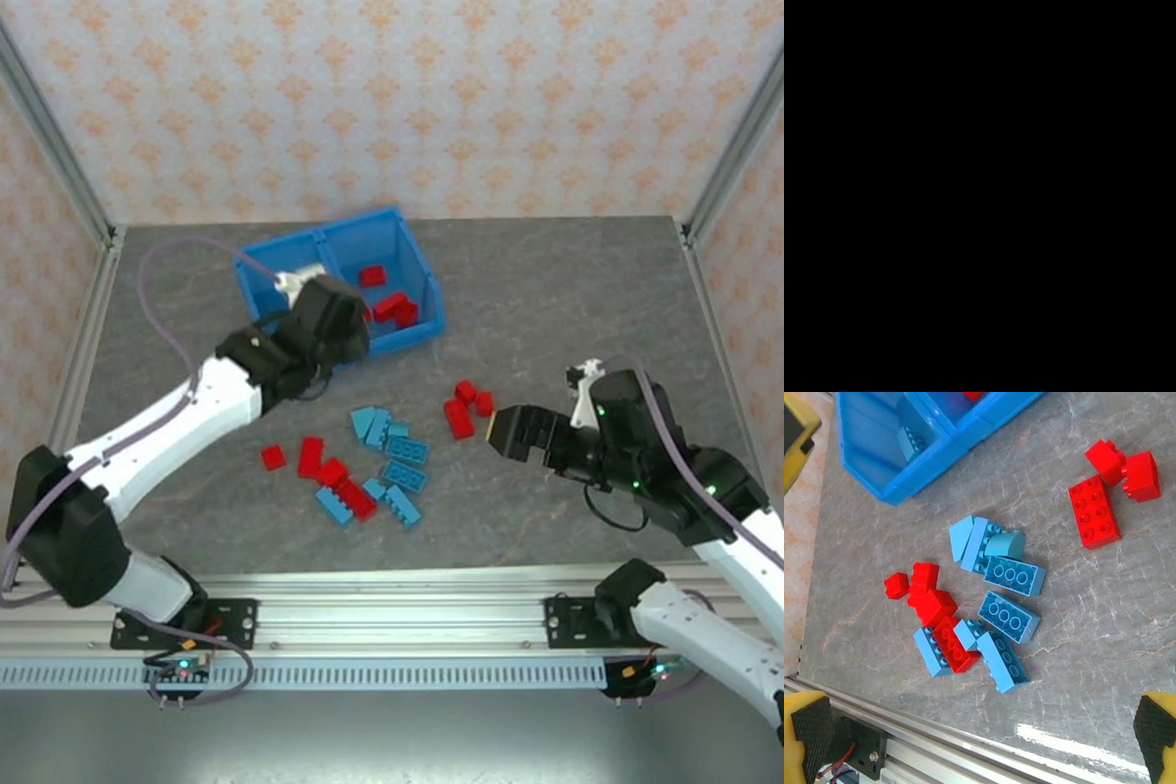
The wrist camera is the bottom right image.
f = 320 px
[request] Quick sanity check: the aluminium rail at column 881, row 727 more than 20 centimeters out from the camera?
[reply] Yes
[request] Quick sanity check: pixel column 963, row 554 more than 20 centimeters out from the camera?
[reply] Yes
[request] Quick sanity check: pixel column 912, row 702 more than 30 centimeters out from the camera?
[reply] Yes
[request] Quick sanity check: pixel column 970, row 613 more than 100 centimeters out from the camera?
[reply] No
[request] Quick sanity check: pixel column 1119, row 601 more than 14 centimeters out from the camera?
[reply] Yes
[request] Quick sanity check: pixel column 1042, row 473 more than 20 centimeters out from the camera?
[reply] Yes
